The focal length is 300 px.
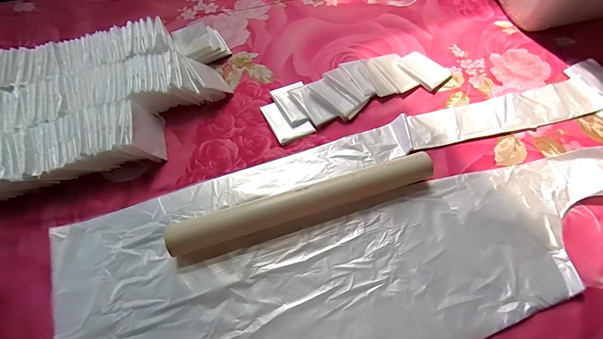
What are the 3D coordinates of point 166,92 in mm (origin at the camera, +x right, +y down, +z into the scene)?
(-209, -119, 467)

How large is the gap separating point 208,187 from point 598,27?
0.771 m

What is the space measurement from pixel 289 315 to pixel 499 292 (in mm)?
253

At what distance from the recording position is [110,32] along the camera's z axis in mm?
518

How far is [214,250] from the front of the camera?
37.6 cm

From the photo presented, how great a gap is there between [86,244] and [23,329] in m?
0.103

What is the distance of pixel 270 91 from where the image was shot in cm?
51.6

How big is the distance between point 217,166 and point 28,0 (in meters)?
0.597

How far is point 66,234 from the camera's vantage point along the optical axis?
15.27 inches

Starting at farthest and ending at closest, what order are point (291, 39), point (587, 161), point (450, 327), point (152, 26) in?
point (291, 39) → point (152, 26) → point (587, 161) → point (450, 327)

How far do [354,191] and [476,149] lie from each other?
218mm

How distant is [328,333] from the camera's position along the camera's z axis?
1.130ft

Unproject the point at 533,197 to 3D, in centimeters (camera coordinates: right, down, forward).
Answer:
(32.4, 3.9, 42.1)

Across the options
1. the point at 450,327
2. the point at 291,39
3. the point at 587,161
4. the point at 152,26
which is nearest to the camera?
the point at 450,327

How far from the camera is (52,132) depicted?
42.6 cm

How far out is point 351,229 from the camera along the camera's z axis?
1.321ft

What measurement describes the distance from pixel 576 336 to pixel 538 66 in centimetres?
44.5

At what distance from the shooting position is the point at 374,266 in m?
0.378

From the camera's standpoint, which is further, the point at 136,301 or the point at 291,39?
the point at 291,39

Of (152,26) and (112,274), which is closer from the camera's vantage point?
(112,274)

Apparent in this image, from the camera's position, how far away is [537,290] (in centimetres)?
36.0

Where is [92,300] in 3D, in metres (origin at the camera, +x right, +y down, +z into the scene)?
(-0.244, 0.153, 0.352)

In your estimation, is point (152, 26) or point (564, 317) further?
point (152, 26)
